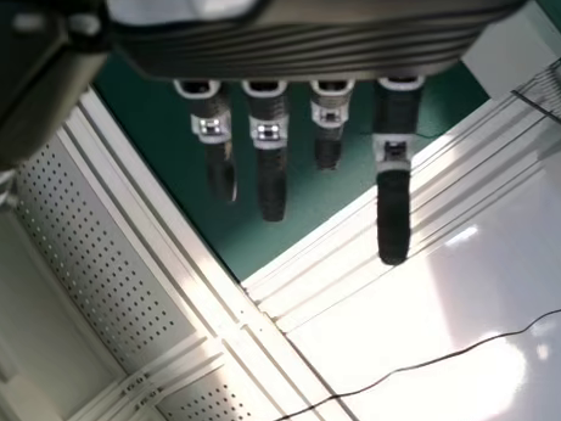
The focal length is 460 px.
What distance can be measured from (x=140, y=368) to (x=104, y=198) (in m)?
0.365

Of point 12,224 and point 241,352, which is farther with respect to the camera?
point 12,224

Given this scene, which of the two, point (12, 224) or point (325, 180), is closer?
point (325, 180)

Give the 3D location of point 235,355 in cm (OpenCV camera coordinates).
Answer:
(-8.0, 25.7, 78.4)

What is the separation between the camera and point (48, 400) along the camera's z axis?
2.530ft

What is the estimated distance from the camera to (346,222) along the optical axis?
661 mm

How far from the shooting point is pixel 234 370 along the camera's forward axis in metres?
0.794

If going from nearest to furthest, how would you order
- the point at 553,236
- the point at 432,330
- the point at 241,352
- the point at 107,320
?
1. the point at 553,236
2. the point at 432,330
3. the point at 241,352
4. the point at 107,320

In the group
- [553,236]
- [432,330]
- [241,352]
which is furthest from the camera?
[241,352]

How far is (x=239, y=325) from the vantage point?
77.1cm

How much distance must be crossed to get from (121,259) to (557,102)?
773 millimetres

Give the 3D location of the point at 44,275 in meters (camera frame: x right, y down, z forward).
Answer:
(-0.523, 0.146, 0.938)

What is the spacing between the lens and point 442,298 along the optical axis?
2.082ft

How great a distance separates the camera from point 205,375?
82.8cm

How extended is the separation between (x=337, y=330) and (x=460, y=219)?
264 mm

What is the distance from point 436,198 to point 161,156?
451 millimetres

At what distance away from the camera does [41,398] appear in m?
0.765

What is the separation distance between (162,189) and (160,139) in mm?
85

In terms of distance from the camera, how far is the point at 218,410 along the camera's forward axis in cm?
84.0

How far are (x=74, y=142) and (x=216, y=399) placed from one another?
560mm

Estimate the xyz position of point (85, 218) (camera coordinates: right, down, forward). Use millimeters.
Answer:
(-388, 17, 869)

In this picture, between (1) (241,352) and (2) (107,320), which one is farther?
(2) (107,320)

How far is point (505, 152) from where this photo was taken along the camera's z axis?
0.549 m
